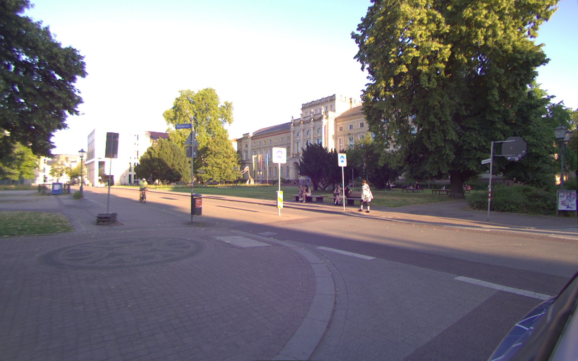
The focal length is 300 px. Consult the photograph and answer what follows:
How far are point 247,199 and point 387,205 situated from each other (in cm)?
1068

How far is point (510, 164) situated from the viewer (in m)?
22.5

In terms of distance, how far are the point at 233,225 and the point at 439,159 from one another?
1730 cm

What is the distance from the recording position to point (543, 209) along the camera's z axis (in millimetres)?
14478

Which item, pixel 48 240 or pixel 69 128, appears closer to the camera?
pixel 48 240

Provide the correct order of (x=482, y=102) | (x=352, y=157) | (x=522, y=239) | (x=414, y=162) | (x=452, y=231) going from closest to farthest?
1. (x=522, y=239)
2. (x=452, y=231)
3. (x=482, y=102)
4. (x=414, y=162)
5. (x=352, y=157)

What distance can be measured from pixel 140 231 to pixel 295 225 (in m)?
4.81

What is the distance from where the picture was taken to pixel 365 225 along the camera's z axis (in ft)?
33.6

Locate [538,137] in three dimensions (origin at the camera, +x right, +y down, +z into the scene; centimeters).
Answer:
(1632, -245, 1925)

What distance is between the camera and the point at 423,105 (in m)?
24.5

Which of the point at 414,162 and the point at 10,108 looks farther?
the point at 414,162

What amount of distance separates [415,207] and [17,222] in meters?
17.4

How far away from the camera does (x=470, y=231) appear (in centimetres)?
922

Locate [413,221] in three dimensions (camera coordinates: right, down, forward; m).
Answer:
(5.39, 1.81, 12.54)

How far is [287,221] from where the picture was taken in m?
11.5

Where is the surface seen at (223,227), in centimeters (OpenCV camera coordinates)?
(-208, 165, 1016)

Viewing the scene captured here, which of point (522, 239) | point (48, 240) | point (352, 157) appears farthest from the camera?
point (352, 157)

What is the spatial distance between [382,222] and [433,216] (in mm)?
3437

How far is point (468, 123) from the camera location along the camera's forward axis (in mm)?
21121

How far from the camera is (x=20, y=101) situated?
10.5m

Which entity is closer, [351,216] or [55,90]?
[55,90]

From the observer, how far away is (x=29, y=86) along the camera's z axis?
1001cm

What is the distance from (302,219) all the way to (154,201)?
15033 millimetres
